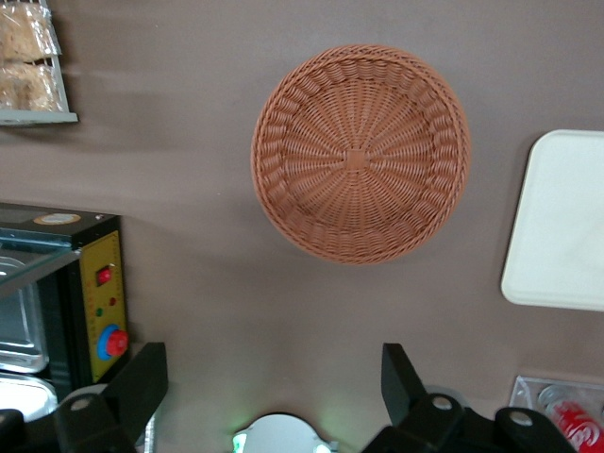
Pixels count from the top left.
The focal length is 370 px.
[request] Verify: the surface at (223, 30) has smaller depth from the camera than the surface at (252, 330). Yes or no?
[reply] Yes.
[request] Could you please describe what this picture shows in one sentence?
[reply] A robot's view of a grey surface shows a round woven basket, a white board or tray, a black and yellow appliance with a red and blue knob, wrapped packages on a rack, a red can in a clear container, and dark gripper parts along the bottom edge.
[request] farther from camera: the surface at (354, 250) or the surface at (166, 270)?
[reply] surface at (166, 270)
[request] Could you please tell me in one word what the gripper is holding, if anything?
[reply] Nothing
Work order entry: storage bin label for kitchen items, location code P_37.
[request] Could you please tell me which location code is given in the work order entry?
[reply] The location code is P_37.
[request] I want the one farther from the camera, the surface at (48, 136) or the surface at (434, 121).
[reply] surface at (48, 136)
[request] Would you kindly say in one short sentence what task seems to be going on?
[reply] No clear task is under way, though the open gripper may be getting ready to pick something up.
